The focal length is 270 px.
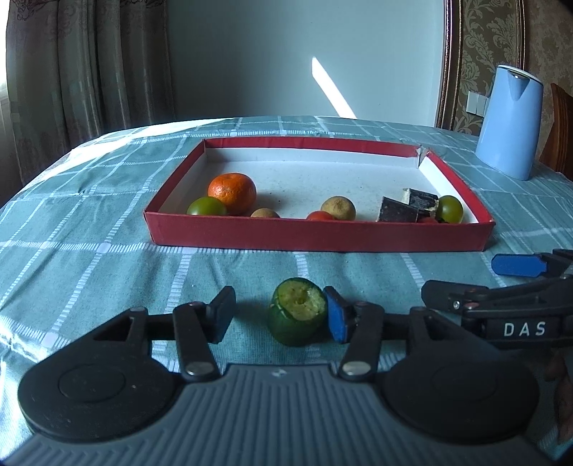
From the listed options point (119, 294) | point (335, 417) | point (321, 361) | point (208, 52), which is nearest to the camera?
point (335, 417)

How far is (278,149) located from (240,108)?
919 millimetres

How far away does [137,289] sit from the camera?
6.72 inches

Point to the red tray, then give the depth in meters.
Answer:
(322, 236), 0.199 meters

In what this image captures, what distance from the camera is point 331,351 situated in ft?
0.459

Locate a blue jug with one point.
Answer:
[508, 122]

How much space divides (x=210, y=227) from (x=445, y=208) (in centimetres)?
21.2

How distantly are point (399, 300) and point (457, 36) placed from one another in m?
1.085

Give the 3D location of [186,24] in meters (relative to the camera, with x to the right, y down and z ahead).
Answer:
(-0.431, -0.946, 0.927)

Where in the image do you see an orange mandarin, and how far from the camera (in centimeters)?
[232,193], 23.0 centimeters

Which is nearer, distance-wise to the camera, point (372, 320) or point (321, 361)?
point (372, 320)

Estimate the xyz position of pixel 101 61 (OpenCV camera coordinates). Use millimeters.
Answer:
(-649, -606, 675)

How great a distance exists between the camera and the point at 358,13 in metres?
0.782

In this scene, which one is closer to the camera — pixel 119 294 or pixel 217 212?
pixel 119 294

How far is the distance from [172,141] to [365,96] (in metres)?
0.867

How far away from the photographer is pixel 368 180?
0.316m

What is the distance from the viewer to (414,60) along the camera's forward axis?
32.51 inches

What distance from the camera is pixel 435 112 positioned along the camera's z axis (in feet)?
2.821

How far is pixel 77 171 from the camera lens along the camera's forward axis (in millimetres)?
369

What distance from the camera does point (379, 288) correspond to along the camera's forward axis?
0.179m
